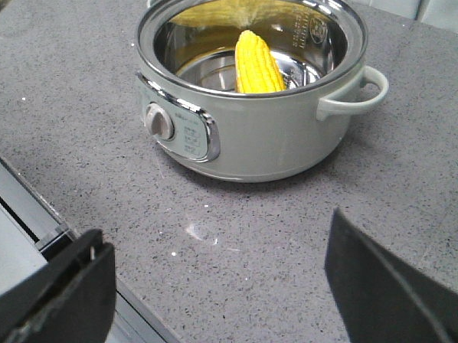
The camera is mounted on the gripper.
What is the vertical displacement of the yellow corn at <256, 66> from the gripper axis in the gripper's own frame? Answer in millimetres. Count up as positive.
11

how far left-right is the pot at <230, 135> relative to the hand
Answer in millimetres. Positive means right.
14

is the gripper right of the knob
yes

Should the hand be moved left or right to match up with the yellow corn at <256, 66>?
right

